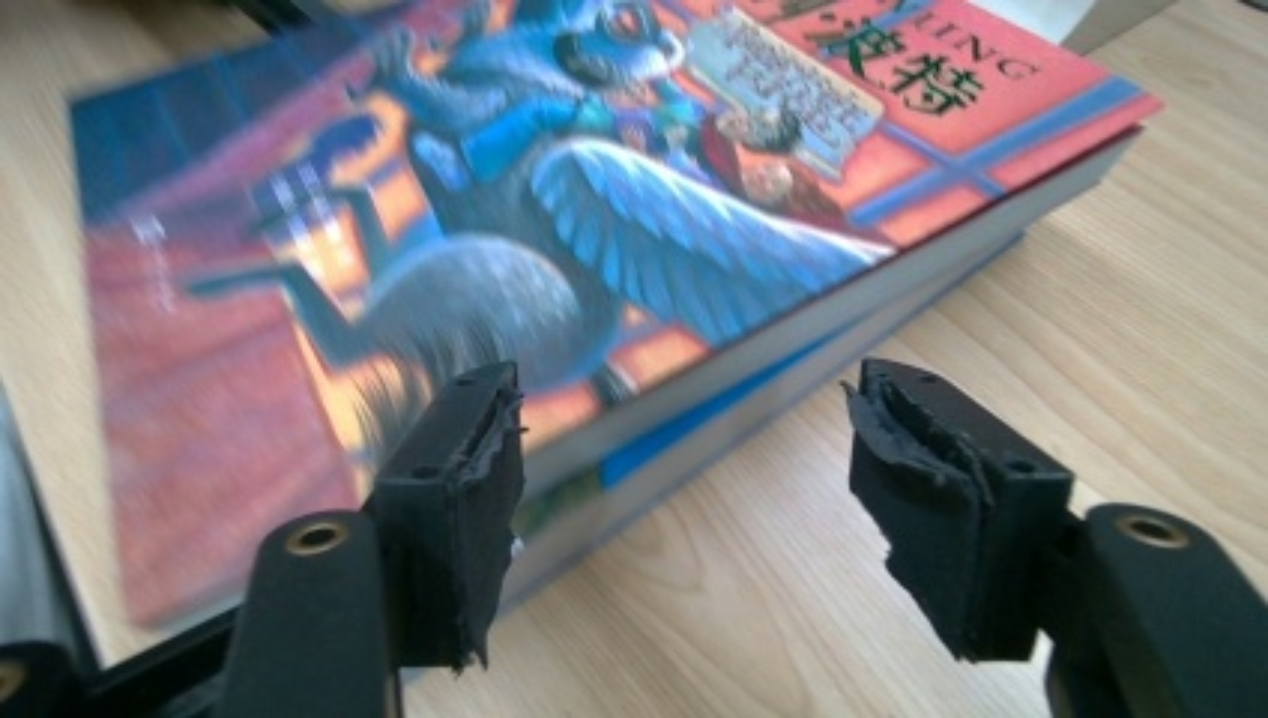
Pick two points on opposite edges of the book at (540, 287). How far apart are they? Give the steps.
Real size ≈ 22.5 cm
Edge pixels: (96, 336), (1014, 235)
Size in the image = √((1014 - 96)² + (336 - 235)²) = 924 px
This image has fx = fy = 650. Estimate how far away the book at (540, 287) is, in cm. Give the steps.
Distance from the camera = focal length × real size / size in the image = 650 × 22.5 / 924 = 15.8 cm
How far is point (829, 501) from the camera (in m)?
0.17
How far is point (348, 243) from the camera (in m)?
0.15
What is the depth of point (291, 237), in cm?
15.0
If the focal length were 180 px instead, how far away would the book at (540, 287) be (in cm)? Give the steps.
Distance from the camera = focal length × real size / size in the image = 180 × 22.5 / 924 = 4.4 cm
